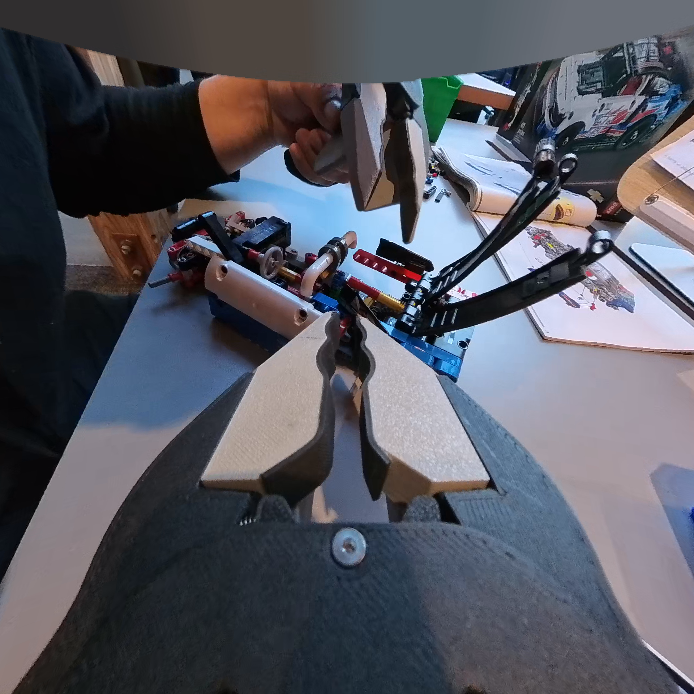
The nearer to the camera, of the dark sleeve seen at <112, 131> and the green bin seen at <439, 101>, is the dark sleeve.
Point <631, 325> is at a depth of 30.9 cm.
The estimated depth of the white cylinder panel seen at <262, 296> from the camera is 18.8 cm.
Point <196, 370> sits 19.7 cm from the camera.
